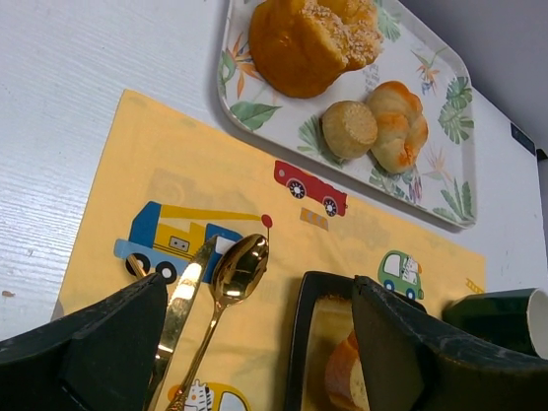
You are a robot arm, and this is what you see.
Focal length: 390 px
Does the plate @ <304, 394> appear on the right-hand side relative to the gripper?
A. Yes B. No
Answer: A.
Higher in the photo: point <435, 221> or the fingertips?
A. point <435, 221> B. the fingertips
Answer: A.
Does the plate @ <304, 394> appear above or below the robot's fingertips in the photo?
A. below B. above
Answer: A.
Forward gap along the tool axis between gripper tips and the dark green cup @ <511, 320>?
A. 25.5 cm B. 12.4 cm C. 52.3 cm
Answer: B.
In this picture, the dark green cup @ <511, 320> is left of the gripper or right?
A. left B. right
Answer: B.
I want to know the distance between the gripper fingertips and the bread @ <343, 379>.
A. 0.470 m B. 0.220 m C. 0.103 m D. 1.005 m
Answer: B.
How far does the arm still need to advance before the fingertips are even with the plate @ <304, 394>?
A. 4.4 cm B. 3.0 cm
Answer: B.
